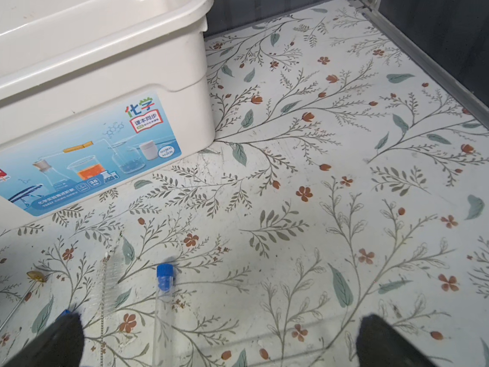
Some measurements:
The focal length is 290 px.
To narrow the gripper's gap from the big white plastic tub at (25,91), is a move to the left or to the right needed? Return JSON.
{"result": "left"}
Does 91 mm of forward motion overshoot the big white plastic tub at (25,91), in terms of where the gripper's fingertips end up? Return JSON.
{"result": false}
